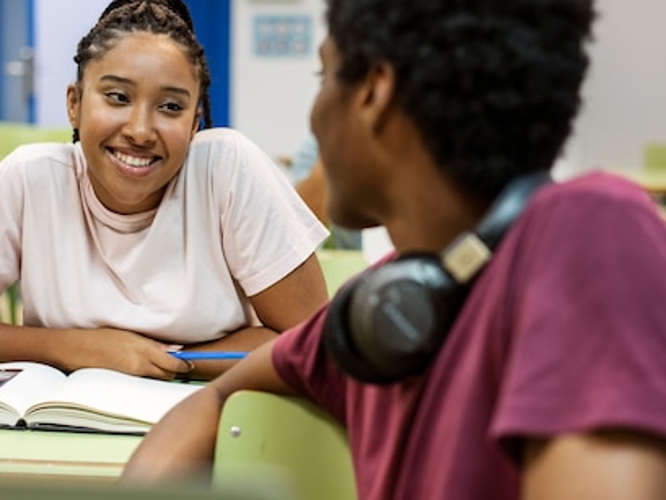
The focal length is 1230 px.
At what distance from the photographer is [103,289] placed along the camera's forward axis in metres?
1.98

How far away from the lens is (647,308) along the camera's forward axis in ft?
2.61

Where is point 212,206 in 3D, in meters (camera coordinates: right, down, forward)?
(-0.20, -0.07, 2.00)

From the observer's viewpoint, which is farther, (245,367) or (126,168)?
(126,168)

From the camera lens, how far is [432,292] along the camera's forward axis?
0.95m

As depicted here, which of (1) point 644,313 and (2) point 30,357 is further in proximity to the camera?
(2) point 30,357

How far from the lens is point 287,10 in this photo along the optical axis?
7.44 m

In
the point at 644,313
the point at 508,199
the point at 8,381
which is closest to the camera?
the point at 644,313

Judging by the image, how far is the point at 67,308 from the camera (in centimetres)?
197

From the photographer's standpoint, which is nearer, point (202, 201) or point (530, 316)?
point (530, 316)

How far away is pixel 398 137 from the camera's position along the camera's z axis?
100 centimetres

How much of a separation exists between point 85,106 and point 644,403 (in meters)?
1.37

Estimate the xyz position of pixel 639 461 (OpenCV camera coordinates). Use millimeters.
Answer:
(194, 134, 780)

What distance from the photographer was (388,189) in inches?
40.6

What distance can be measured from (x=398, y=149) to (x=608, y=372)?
0.30 m

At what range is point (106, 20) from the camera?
2003mm

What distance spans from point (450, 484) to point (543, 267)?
0.60 feet

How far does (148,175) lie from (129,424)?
478 mm

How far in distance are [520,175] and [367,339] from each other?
0.18 meters

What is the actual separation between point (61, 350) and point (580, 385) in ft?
4.06

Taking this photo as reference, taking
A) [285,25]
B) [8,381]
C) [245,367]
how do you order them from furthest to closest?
[285,25] > [8,381] > [245,367]

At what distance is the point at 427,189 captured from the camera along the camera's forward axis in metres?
1.00

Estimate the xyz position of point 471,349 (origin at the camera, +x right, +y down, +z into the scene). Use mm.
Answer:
(104, 74, 921)
